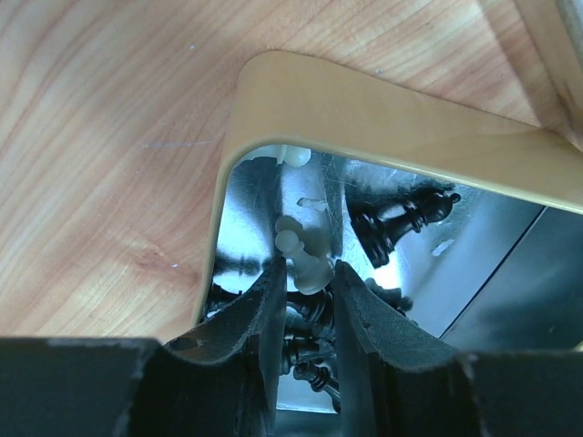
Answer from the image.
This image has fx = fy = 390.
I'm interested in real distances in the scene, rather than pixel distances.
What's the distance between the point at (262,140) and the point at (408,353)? They're about 0.045 m apart.
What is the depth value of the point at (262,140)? Estimated at 0.068 m.
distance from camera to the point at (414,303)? Depth: 0.167 m.
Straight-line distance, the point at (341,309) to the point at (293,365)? They're about 0.096 m apart.
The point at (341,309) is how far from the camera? 0.110 m or so.
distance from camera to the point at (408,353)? Maybe 0.067 m.
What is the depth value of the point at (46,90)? Estimated at 0.114 m.
